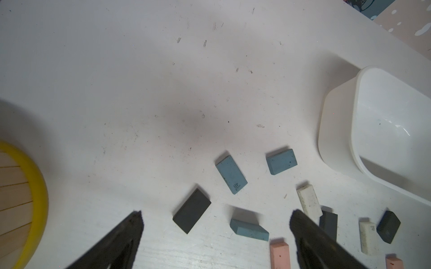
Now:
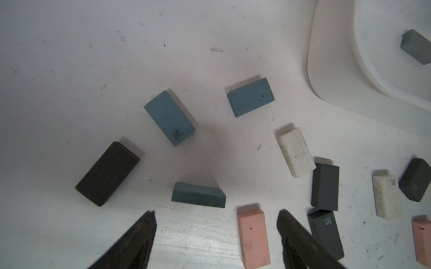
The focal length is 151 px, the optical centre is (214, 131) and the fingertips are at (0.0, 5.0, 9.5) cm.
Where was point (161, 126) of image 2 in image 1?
[226, 180]
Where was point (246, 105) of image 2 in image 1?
[279, 167]
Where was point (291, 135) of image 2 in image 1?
[307, 190]
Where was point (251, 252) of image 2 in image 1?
out of view
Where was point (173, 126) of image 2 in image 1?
[234, 180]
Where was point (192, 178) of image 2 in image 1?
[241, 216]
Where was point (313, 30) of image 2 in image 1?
[323, 117]
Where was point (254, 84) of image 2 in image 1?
[284, 153]
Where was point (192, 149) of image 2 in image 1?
[242, 196]
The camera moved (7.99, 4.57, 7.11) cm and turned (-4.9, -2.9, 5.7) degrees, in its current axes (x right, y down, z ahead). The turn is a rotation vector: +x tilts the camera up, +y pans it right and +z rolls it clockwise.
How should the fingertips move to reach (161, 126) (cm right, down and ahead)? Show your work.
In image 1: (226, 180)
Lens distortion: small
Without the rotation = (226, 180) rotated by (4.9, 2.9, -5.7) degrees = (237, 165)
Shift in x = 237 - 161 = 76 px
Pixels from centre = 237 - 214 = 23 px
Depth = (focal length * move right - pixels from centre * move ahead) / shift = (151 * 7.99 - 23 * 7.11) / 76 = (1206.49 - 163.53) / 76 = 1042.96 / 76 = 13.7 cm
Right of the camera = (x - centre x) * depth / focal length = (161 - 214) * 13.7 / 151 = -4.8 cm
Down from the camera = (y - centre y) * depth / focal length = (126 - 131) * 13.7 / 151 = -0.5 cm
Offset = (right, down, depth) - fingertips = (-4.8, -0.5, 13.7) - (0.0, 5.0, 9.5) = (-4.8, -5.5, 4.2) cm
Would closing now pinch that exact spot? no
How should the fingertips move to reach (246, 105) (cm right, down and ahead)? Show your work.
In image 1: (279, 167)
Lens distortion: small
Without the rotation = (279, 167) rotated by (4.9, 2.9, -5.7) degrees = (290, 147)
Shift in x = 290 - 246 = 44 px
Pixels from centre = 290 - 214 = 76 px
Depth = (focal length * move right - pixels from centre * move ahead) / shift = (151 * 7.99 - 76 * 7.11) / 44 = (1206.49 - 540.36) / 44 = 666.13 / 44 = 15.1 cm
Right of the camera = (x - centre x) * depth / focal length = (246 - 214) * 15.1 / 151 = 3.2 cm
Down from the camera = (y - centre y) * depth / focal length = (105 - 131) * 15.1 / 151 = -2.6 cm
Offset = (right, down, depth) - fingertips = (3.2, -2.6, 15.1) - (0.0, 5.0, 9.5) = (3.2, -7.6, 5.6) cm
Would closing now pinch that exact spot? no
